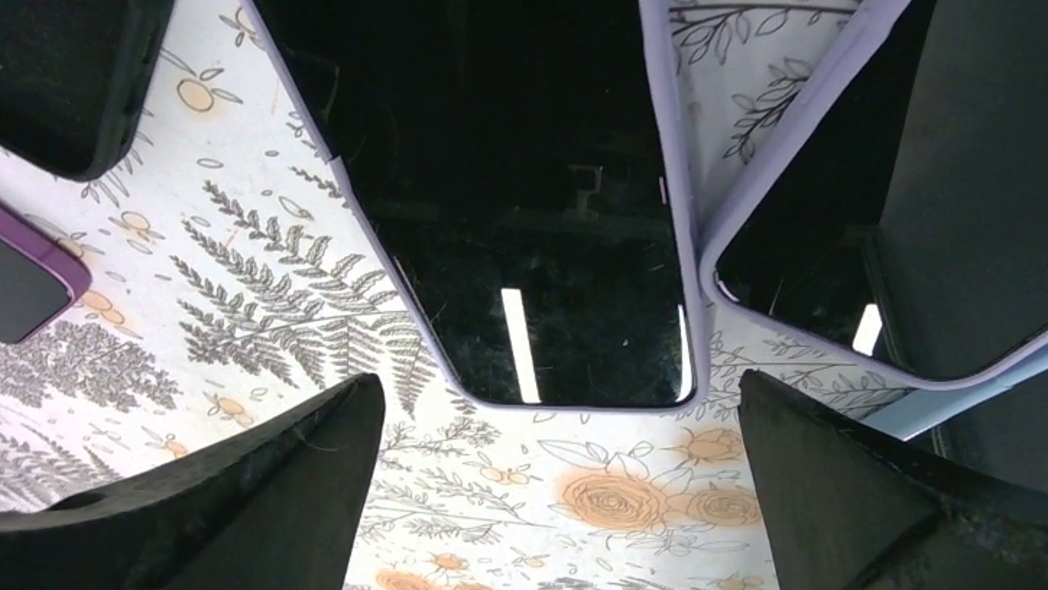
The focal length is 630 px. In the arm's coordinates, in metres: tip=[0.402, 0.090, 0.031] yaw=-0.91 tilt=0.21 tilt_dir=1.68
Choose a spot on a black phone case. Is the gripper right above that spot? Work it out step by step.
Black phone case: at (31, 130)
Spot straight below the gripper: (569, 338)
Error right in the image ≈ -0.136 m
Error up in the image ≈ 0.044 m
Image right, in the arm's axes = (cos(yaw), sin(yaw)) = (cos(-0.91), sin(-0.91)) = (0.614, -0.790)
Image up, in the arm's axes = (-sin(yaw), cos(yaw)) = (0.790, 0.614)
Move = error right * image right + error up * image up = -0.136 * (0.614, -0.790) + 0.044 * (0.790, 0.614) = (-0.049, 0.134) m
New position = tip + move = (0.402, 0.090) + (-0.049, 0.134) = (0.353, 0.224) m
Length of the move = sqrt((-0.049)^2 + 0.134^2) = 0.143 m
Lined up (within 0.02 m)? 0.143 >= 0.02, so no
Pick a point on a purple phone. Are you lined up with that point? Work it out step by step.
Purple phone: at (13, 278)
Spot straight below the gripper: (569, 338)
Error right in the image ≈ -0.177 m
Error up in the image ≈ -0.009 m (measured parallel to the ground, though from here the point appears above the landing spot)
Image right, in the arm's axes = (cos(yaw), sin(yaw)) = (cos(-0.91), sin(-0.91)) = (0.614, -0.790)
Image up, in the arm's axes = (-sin(yaw), cos(yaw)) = (0.790, 0.614)
Move = error right * image right + error up * image up = -0.177 * (0.614, -0.790) + (-0.009) * (0.790, 0.614) = (-0.116, 0.134) m
New position = tip + move = (0.402, 0.090) + (-0.116, 0.134) = (0.286, 0.224) m
Length of the move = sqrt((-0.116)^2 + 0.134^2) = 0.177 m
Lined up (within 0.02 m)? 0.177 >= 0.02, so no
